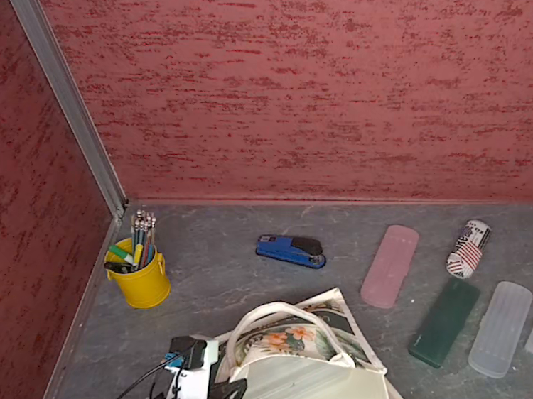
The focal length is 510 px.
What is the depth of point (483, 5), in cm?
88.9
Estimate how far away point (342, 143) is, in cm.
112.3
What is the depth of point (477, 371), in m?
0.961
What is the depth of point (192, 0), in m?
0.882
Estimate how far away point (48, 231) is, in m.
0.984
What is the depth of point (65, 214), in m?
1.050
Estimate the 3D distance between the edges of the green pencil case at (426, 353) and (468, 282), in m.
0.184
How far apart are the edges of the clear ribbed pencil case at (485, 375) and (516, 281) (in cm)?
22.1
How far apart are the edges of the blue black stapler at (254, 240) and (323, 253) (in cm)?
15.8
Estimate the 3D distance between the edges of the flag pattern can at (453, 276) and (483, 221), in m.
0.158
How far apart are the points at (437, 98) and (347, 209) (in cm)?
33.7
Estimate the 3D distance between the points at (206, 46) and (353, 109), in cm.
30.5
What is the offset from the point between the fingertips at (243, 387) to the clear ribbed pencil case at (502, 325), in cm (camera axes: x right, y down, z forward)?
44.5, -3.1, 34.8
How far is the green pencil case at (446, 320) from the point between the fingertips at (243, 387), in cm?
49.9
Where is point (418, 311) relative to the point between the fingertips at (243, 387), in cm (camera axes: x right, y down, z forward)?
28.5, -5.6, 37.8
